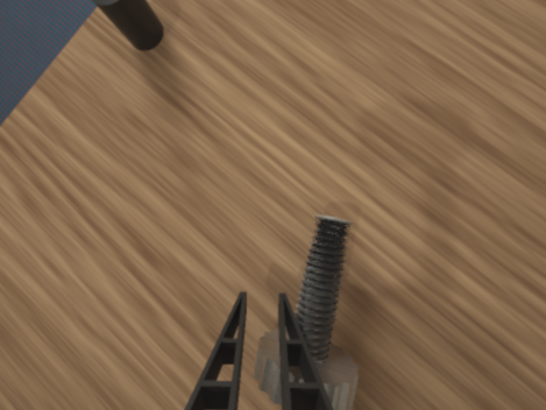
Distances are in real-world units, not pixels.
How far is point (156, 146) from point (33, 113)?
0.096 m

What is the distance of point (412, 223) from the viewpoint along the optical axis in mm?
146

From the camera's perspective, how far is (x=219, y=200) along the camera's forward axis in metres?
0.157

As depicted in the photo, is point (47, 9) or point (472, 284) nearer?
point (472, 284)

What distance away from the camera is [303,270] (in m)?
0.149

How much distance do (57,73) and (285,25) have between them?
0.161 metres

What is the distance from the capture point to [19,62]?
88.9 cm

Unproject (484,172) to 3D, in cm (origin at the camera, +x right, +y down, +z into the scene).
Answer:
(11.8, -1.8, 14.5)

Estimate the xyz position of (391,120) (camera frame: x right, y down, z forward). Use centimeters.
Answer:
(7.0, -4.9, 15.1)

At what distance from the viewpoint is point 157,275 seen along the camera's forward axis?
15.7cm

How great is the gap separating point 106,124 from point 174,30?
77mm

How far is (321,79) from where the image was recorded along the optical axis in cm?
15.7

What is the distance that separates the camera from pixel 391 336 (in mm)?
142

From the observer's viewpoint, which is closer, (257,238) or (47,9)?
(257,238)

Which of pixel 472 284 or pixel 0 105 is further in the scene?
pixel 0 105

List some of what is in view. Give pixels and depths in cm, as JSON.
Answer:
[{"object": "cylinder", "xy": [128, 13], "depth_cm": 14.2}, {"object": "bolt", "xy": [316, 324], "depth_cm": 11.5}]

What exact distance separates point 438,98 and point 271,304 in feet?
0.507

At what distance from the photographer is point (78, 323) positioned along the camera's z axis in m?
0.159
